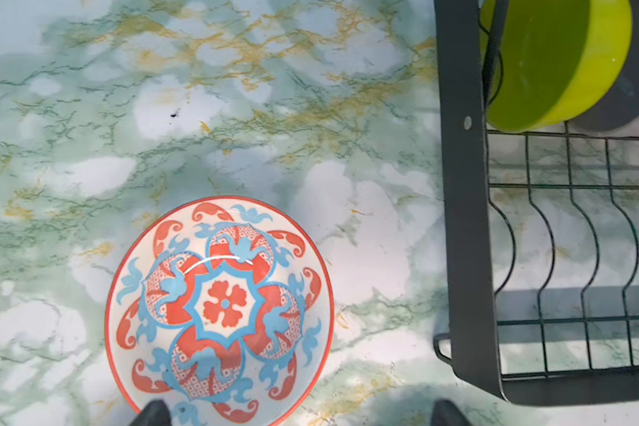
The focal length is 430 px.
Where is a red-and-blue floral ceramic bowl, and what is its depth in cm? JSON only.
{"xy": [219, 302], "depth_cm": 28.0}
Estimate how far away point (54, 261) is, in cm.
27.5
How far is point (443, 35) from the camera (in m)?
0.311
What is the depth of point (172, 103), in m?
0.303
